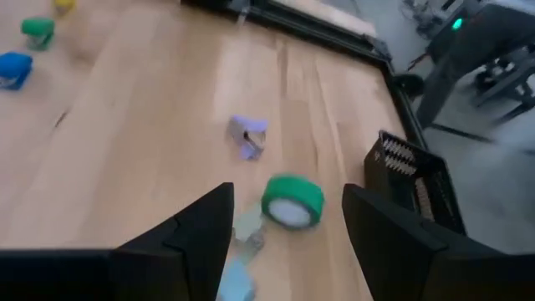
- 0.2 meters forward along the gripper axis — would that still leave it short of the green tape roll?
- No
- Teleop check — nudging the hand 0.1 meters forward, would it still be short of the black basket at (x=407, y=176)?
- Yes
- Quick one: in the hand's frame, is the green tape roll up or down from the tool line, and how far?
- Down: 0.075 meters
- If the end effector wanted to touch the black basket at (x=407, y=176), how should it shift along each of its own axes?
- Right: 0.200 meters, then down: 0.121 meters, then forward: 0.267 meters
